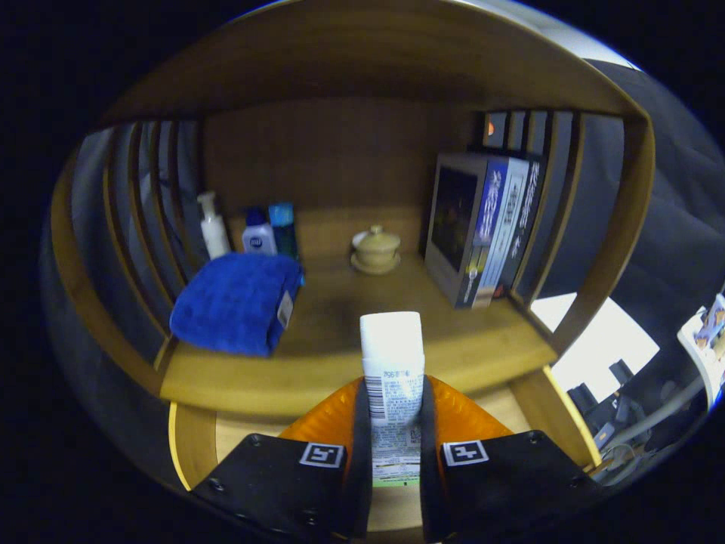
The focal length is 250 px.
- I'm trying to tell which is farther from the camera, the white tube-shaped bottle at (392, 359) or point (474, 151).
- point (474, 151)
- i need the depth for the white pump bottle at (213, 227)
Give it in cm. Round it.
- 43 cm
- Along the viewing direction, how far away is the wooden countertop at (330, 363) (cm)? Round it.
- 35 cm
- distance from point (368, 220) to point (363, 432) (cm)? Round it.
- 53 cm
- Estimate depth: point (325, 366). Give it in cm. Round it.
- 34 cm
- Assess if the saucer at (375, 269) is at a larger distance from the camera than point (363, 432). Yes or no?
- yes
